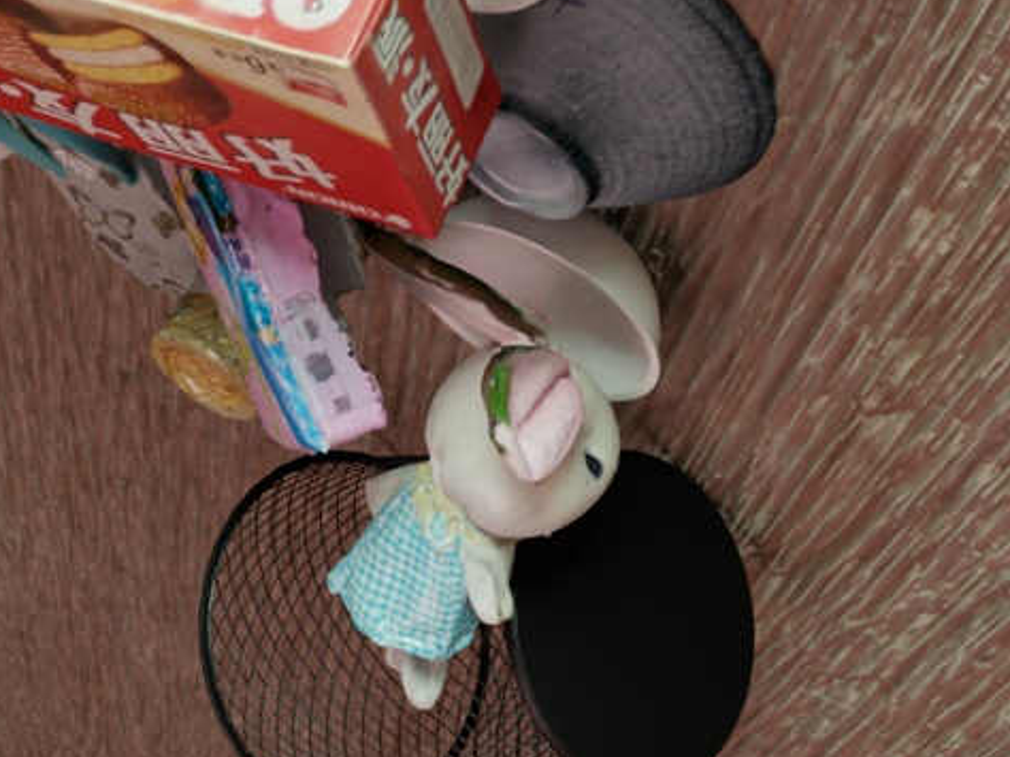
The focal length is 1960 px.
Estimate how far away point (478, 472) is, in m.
0.71
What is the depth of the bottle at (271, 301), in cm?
84.8
